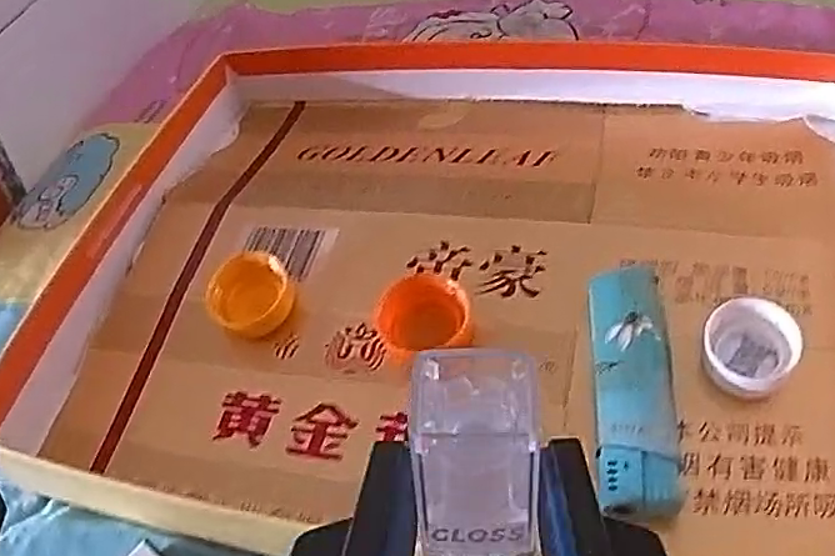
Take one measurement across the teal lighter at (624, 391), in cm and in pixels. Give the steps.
True size ≈ 2.3 cm
Edge pixels: (593, 393), (673, 390)
Size in pixels = √((673 − 593)² + (393 − 390)²) = 80 px
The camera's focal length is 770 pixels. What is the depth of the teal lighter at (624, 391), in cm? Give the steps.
Distance = focal length × true size / size in pixels = 770 × 2.3 / 80 = 22.1 cm
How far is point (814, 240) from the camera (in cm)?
26.1
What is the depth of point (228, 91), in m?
0.362
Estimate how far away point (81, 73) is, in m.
0.405
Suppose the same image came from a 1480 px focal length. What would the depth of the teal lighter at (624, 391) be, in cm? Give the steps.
Distance = focal length × true size / size in pixels = 1480 × 2.3 / 80 = 42.5 cm
